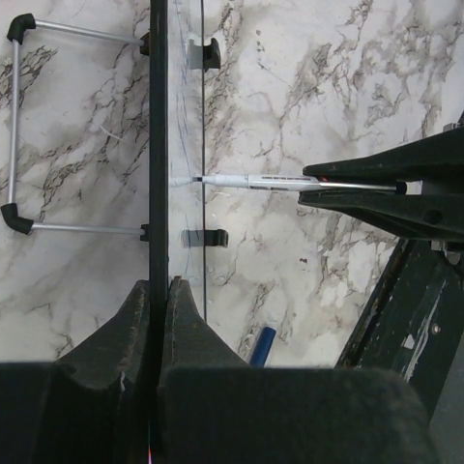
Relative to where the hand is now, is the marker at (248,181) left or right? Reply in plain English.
Relative to my fingers, the marker at (248,181) is on my right.
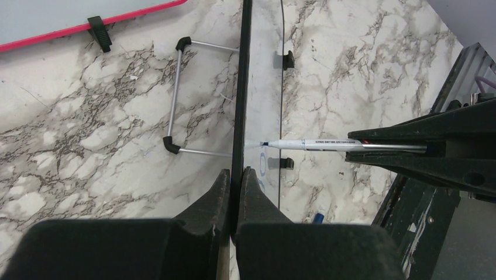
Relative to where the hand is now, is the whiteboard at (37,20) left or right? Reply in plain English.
Relative to my fingers, the whiteboard at (37,20) is on my left.
